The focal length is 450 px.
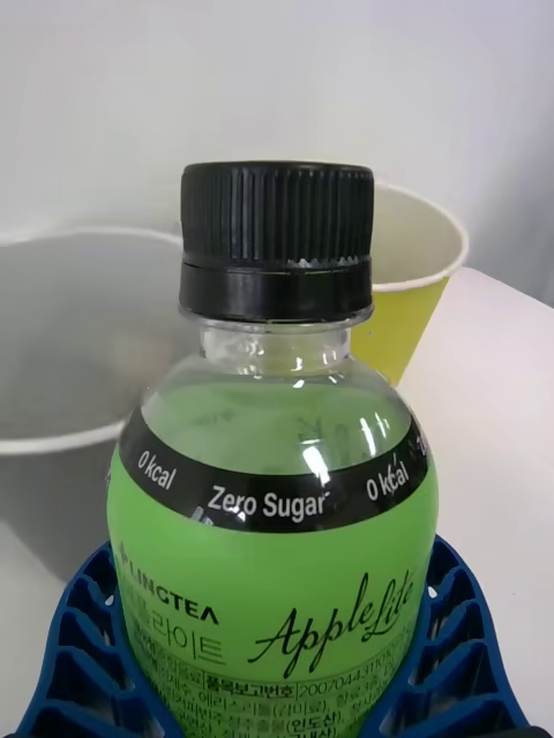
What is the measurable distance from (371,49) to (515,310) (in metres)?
0.447

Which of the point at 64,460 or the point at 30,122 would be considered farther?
the point at 30,122

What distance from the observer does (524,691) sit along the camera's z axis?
327 millimetres

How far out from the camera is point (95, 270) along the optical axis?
336mm

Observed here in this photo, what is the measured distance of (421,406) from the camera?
1.751ft

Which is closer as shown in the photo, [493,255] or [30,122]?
[30,122]

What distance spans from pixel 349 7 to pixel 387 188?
15.2cm

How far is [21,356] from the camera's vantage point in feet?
1.142

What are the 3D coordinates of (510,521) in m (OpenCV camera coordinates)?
(0.225, 0.144, 0.431)

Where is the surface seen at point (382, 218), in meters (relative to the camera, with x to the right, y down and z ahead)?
(0.106, -0.151, 0.446)

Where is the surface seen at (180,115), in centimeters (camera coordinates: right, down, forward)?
(-7.2, -19.5, 34.4)

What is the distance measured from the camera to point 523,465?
48.2cm

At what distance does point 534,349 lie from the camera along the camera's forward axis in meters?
0.632

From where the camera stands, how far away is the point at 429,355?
60.1cm

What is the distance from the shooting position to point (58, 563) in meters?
0.319

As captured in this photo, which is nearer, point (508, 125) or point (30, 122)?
point (30, 122)

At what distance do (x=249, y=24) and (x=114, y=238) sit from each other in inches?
7.58

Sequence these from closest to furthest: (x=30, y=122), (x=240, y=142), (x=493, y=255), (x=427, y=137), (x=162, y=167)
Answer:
(x=30, y=122) < (x=162, y=167) < (x=240, y=142) < (x=427, y=137) < (x=493, y=255)

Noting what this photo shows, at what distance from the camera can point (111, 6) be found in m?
0.278

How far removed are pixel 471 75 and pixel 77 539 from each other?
0.622 meters

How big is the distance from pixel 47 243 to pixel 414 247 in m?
0.310

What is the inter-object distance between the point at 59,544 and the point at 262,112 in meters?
0.371

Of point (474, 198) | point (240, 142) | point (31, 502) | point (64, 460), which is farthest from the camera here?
point (474, 198)
